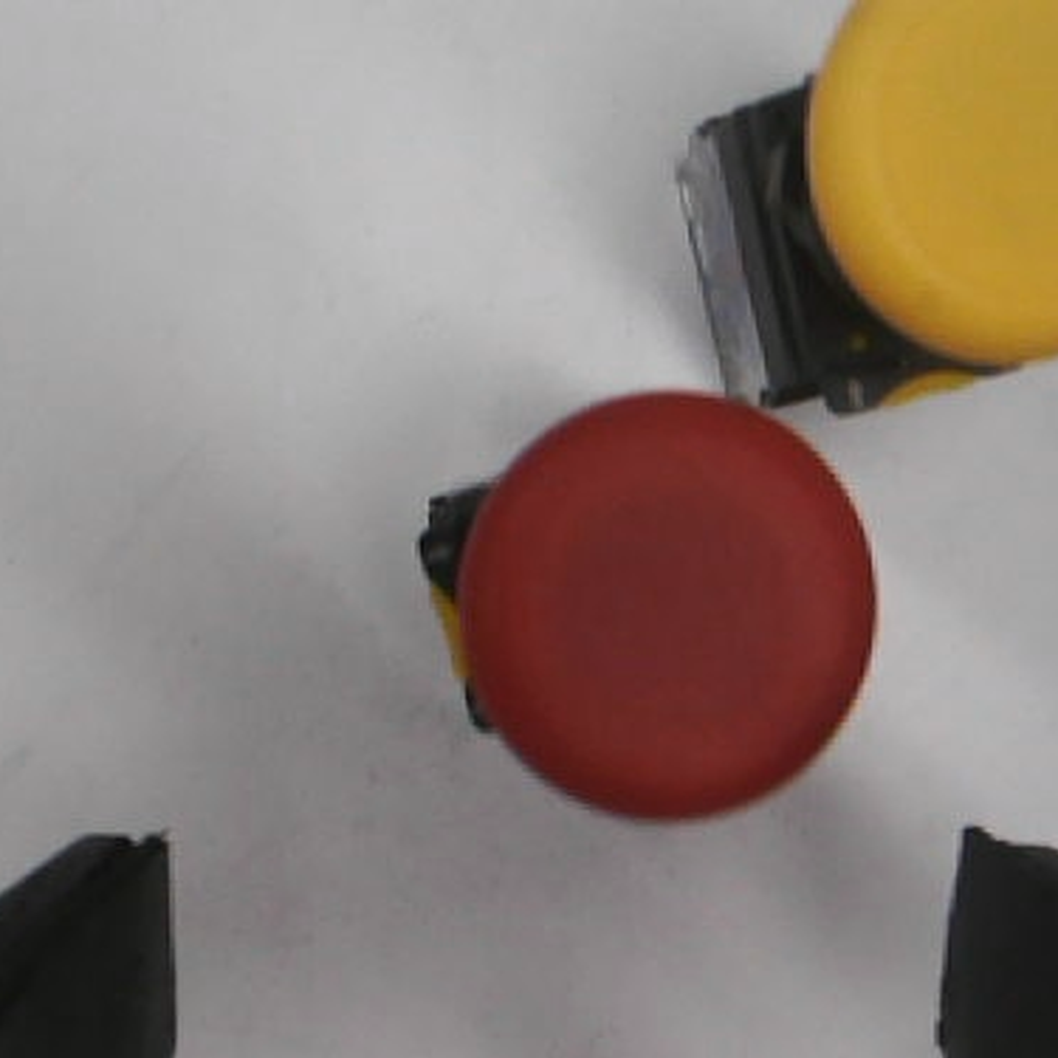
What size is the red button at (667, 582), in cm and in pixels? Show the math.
Actual size ≈ 3.8 cm
Opposite edges: (667, 396), (667, 816)
Size in the image = 816 - 396 = 420 px
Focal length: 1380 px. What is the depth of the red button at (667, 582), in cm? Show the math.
Depth = focal length · actual size / size in the image = 1380 · 3.8 / 420 = 12.5 cm
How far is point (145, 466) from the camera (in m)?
0.193
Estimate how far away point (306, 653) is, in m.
0.197
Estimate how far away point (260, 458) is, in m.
0.194
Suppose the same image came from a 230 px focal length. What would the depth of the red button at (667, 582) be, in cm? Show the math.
Depth = focal length · actual size / size in the image = 230 · 3.8 / 420 = 2.1 cm
